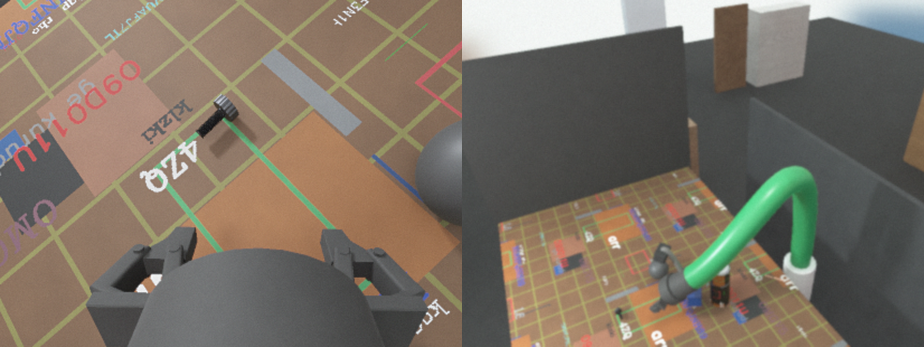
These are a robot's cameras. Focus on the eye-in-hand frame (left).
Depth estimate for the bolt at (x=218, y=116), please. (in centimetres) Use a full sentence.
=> The bolt at (x=218, y=116) is at a depth of 21.0 cm.
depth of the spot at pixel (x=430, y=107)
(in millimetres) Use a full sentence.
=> The distance from the camera to the spot at pixel (x=430, y=107) is 185 mm.
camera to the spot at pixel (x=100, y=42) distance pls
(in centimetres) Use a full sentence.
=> The spot at pixel (x=100, y=42) lies at roughly 28.2 cm from the camera.
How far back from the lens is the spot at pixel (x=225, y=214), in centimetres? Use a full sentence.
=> The spot at pixel (x=225, y=214) has a depth from the camera of 19.5 cm.
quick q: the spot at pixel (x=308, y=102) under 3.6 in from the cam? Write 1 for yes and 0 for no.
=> 0
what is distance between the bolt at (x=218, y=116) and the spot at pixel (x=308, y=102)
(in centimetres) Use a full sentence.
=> The distance separating the bolt at (x=218, y=116) and the spot at pixel (x=308, y=102) is roughly 6.7 cm.
